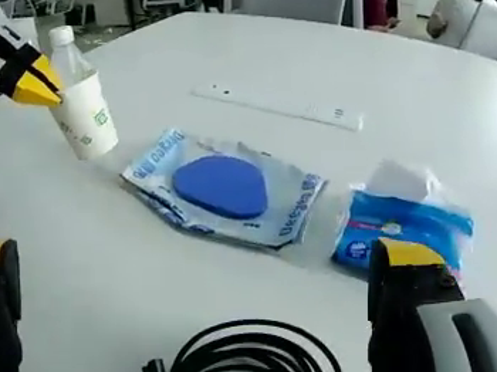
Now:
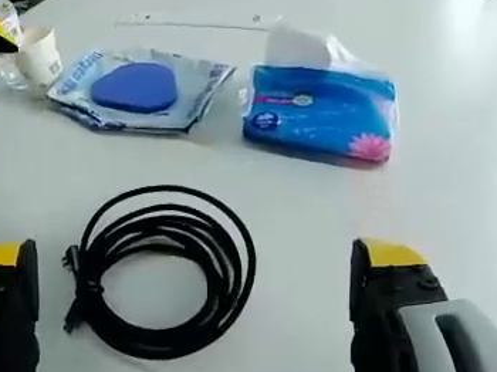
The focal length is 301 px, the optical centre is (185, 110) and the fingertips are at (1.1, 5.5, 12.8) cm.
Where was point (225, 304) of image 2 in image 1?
out of view
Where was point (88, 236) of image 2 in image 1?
[178, 354]
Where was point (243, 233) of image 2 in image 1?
[336, 370]
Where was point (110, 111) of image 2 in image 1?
[194, 209]
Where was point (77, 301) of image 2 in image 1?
out of view
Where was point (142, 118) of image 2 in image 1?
[231, 226]
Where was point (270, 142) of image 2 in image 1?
[358, 270]
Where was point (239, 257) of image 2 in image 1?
out of view
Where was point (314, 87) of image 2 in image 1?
[404, 217]
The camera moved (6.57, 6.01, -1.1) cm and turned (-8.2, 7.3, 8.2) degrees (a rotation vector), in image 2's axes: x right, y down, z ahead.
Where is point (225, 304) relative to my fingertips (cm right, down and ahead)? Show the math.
Same point in image 1: out of view, so can't triangulate
Depth ≈ 15.9 cm
Right of the camera ≈ 2.5 cm
Down from the camera ≈ 12.1 cm
Offset = (right, down, depth) − fingertips = (2.5, 12.1, 15.9) − (1.1, 5.5, 12.8) = (1.4, 6.6, 3.1) cm
Would the fingertips close on that exact spot? no
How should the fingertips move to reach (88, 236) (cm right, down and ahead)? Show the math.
Same point in image 1: (178, 354)
Lens distortion: too large to triangulate
Depth ≈ 19.9 cm
Right of the camera ≈ -7.1 cm
Down from the camera ≈ 9.2 cm
Offset = (right, down, depth) − fingertips = (-7.1, 9.2, 19.9) − (1.1, 5.5, 12.8) = (-8.2, 3.7, 7.1) cm
Would the fingertips close on that exact spot? no
